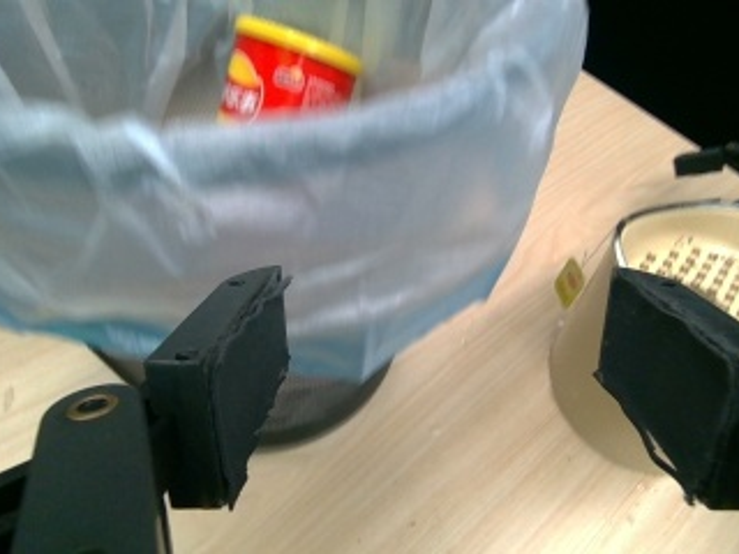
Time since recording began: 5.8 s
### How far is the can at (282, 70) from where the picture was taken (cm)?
22.4

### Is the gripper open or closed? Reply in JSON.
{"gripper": "open"}

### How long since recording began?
It has been 5.8 s since recording began.

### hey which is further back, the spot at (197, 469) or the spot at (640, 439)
spot at (640, 439)

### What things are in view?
Lined bin, red and yellow canister, cream container, black gripper, wooden surface

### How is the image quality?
Slightly blurry and grainy

